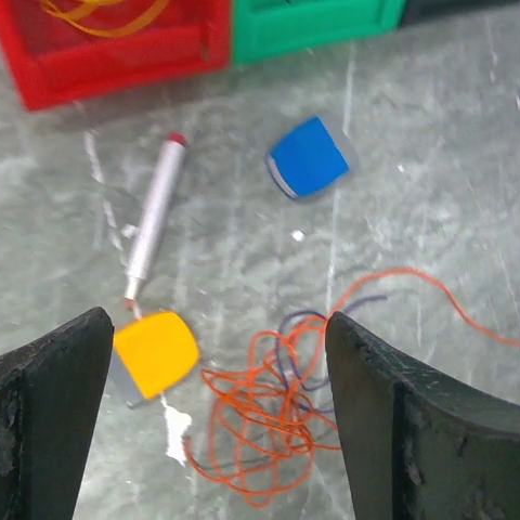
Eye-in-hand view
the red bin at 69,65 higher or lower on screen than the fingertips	higher
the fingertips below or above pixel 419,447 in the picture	above
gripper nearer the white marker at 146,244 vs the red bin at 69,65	the white marker
